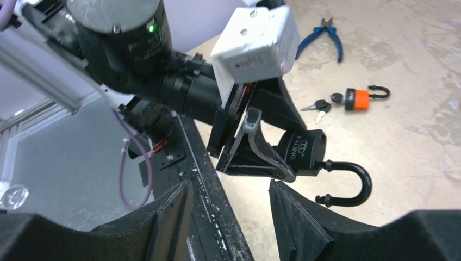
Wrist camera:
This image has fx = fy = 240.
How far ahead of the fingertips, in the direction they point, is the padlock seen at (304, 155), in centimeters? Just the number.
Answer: 7.3
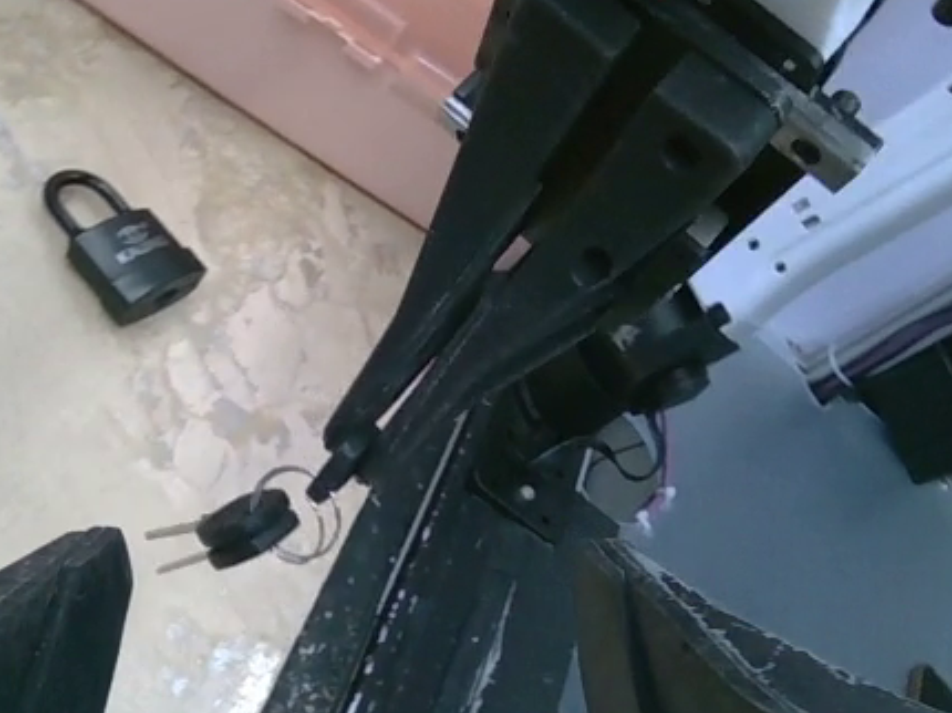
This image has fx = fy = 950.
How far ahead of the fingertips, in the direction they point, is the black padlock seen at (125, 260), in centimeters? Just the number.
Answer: 29.2
